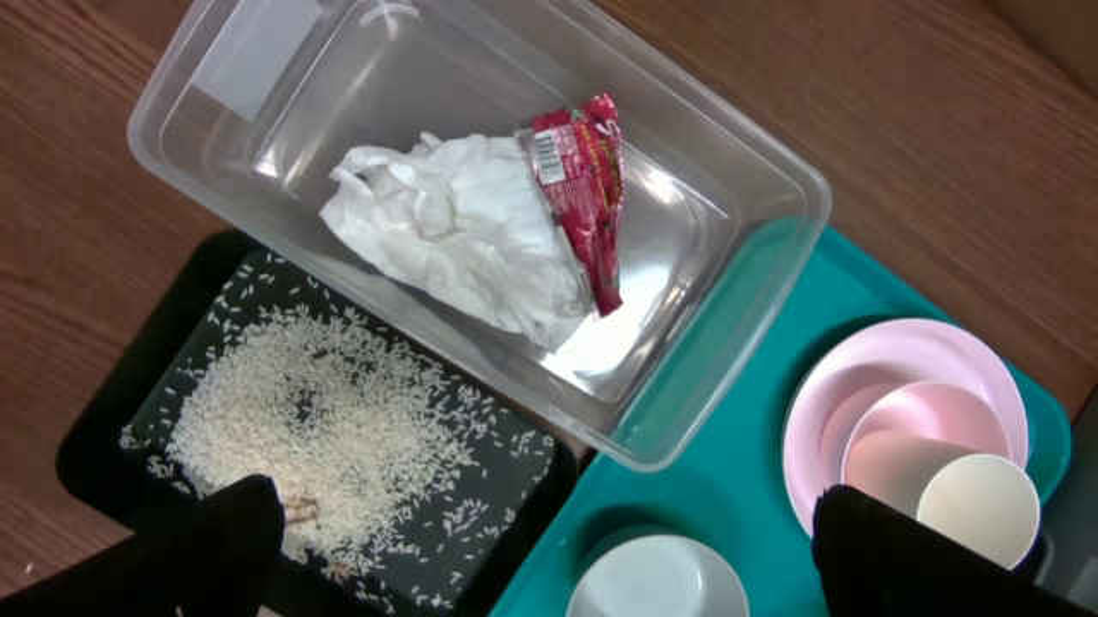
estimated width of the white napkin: 0.150 m
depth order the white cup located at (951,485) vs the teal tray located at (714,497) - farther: the teal tray
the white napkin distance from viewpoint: 0.340 m
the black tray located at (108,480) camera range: 0.356 m
